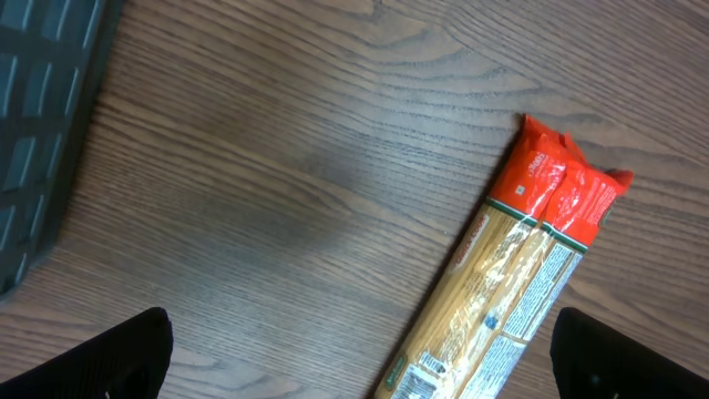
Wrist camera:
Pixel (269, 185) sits 25.6 centimetres from the camera.
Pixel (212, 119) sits 24.4 centimetres from the camera.
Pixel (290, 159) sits 25.4 centimetres from the camera.
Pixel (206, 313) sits 27.1 centimetres from the camera.
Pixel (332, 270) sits 27.3 centimetres from the camera.
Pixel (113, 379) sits 7.4 centimetres from the camera.
